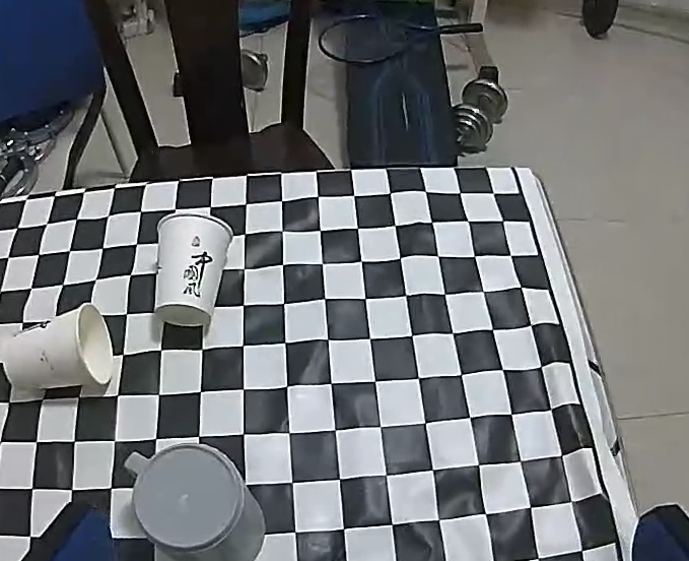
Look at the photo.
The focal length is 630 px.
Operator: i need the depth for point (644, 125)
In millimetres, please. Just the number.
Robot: 1968
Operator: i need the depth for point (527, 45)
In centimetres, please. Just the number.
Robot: 217.6
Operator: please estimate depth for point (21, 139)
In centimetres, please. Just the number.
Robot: 125.6
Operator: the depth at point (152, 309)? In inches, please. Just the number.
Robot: 17.7
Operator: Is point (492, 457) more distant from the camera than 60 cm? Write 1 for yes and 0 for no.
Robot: 0
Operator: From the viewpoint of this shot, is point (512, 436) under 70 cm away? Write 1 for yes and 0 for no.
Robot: 1
